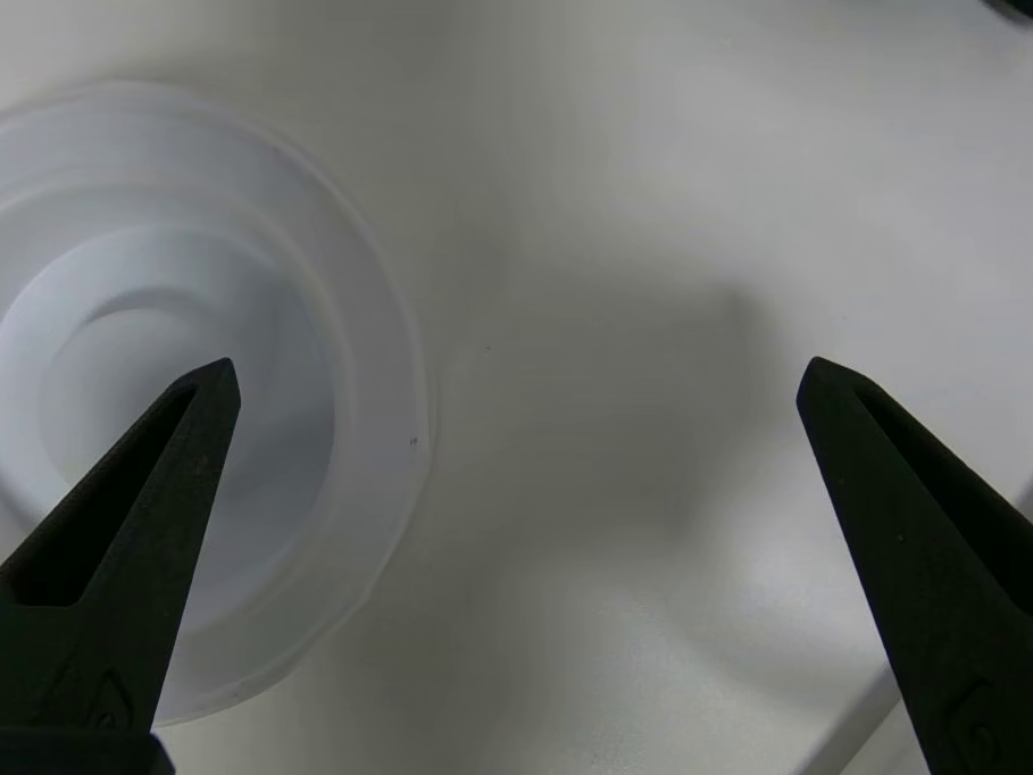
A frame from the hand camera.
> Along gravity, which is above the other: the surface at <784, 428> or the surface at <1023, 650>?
Of the surface at <784, 428> and the surface at <1023, 650>, the surface at <1023, 650> is higher.
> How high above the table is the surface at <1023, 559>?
Relative to the table, the height of the surface at <1023, 559> is 3.1 inches.
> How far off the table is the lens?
The lens's height over the table is 6.3 inches.
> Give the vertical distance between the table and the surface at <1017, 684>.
The surface at <1017, 684> is 3.5 inches above the table.
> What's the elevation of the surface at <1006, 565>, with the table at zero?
Relative to the table, the height of the surface at <1006, 565> is 3.1 inches.
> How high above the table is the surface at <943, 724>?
The surface at <943, 724> is 3.0 inches above the table.
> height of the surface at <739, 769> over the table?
Measured up from the table, the surface at <739, 769> is at 0.0 inches.
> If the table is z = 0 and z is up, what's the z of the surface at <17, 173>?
The surface at <17, 173> is 1.3 inches above the table.
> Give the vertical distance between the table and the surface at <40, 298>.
The surface at <40, 298> is 0.7 inches above the table.
